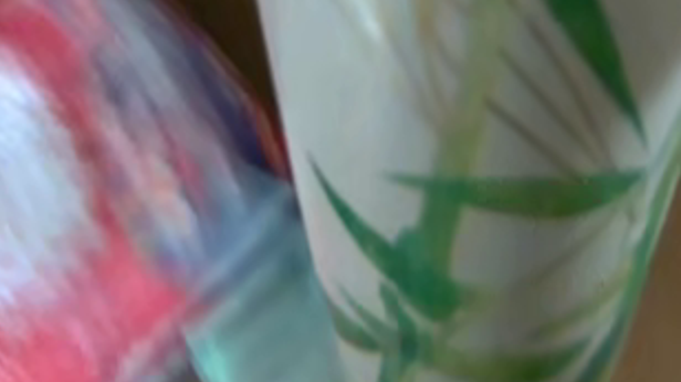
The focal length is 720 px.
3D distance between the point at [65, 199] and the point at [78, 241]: 1.2cm
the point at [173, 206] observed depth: 20.9cm
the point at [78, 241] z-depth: 21.5cm
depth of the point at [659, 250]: 20.1cm
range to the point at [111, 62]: 21.9cm
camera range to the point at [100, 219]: 21.4cm
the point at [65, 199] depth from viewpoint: 21.5cm
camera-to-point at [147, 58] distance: 21.6cm
